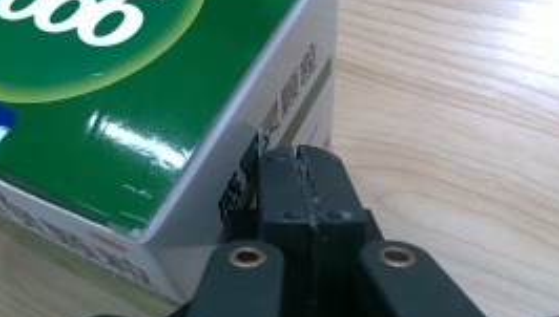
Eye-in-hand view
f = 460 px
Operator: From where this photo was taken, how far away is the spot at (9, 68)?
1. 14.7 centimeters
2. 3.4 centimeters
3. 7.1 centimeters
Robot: 3.
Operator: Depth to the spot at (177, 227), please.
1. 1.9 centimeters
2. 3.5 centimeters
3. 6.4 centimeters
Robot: 3.
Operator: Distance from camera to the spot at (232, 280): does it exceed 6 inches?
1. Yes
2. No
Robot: 2.
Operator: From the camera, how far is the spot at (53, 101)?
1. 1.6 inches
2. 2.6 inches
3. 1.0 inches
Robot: 2.
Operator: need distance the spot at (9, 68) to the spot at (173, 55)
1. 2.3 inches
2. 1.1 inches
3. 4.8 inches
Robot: 2.
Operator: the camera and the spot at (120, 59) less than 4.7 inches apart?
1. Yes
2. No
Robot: 1.
